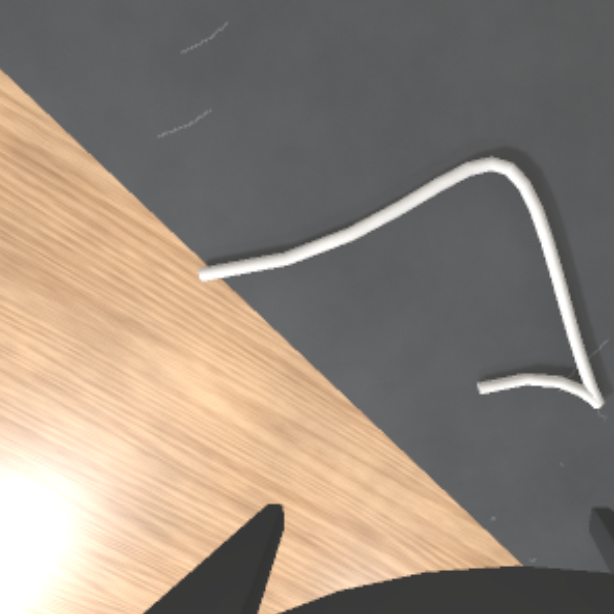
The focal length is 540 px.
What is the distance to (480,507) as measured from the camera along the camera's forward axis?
29.8 centimetres

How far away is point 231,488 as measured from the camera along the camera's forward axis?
31.3 centimetres

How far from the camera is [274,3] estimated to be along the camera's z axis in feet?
0.844

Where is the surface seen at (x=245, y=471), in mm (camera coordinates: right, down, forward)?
(-32, 95, 310)

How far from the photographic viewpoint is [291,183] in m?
0.273

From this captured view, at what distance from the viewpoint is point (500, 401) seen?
0.283 m

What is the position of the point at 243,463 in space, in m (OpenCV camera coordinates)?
(-0.033, 0.089, 0.309)

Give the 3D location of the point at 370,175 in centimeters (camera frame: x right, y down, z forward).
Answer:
(3.3, -6.3, 26.7)

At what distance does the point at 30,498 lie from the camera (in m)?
0.328

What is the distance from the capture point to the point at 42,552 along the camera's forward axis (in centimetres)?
33.5

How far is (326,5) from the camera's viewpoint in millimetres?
255

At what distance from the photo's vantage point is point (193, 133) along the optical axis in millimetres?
274
